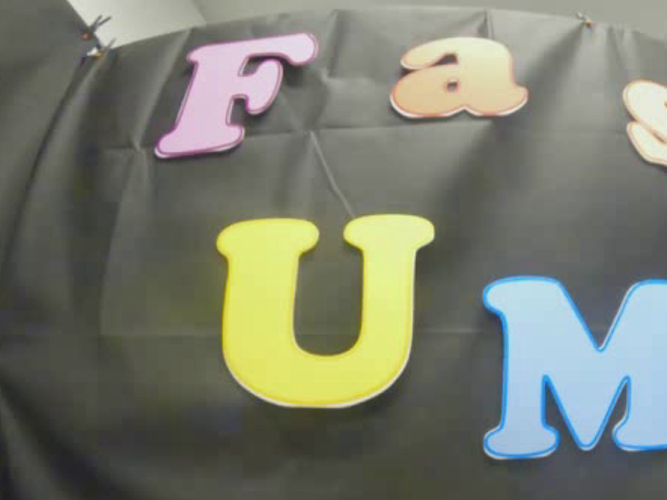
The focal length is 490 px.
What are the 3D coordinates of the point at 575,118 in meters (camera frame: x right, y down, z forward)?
(0.418, -0.299, 0.779)

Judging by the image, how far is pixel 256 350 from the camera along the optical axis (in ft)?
2.358

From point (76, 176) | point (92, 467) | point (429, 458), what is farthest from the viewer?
point (76, 176)

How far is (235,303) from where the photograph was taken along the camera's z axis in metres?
0.747

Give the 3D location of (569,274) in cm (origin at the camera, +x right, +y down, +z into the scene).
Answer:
(36.3, 3.4, 68.0)

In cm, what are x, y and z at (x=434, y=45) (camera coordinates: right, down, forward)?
(17.3, -48.9, 90.3)

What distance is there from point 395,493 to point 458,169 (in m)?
0.597

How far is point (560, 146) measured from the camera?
2.495 ft

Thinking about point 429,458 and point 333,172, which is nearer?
point 429,458

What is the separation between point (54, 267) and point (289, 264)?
48.8 cm

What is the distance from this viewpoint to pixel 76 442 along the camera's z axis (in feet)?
2.392

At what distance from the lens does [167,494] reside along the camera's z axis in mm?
678

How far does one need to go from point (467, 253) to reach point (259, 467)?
1.635 ft

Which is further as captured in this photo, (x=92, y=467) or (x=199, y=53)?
(x=199, y=53)

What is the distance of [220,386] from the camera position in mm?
713

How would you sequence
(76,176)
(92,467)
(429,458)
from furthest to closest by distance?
(76,176) → (92,467) → (429,458)

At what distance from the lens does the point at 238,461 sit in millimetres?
677

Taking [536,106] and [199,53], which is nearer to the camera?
[536,106]

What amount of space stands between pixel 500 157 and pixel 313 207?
32.3 centimetres

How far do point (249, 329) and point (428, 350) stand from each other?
0.912 ft

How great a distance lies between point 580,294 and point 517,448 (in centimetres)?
29.0

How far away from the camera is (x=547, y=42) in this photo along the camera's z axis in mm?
869

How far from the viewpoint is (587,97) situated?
795 millimetres
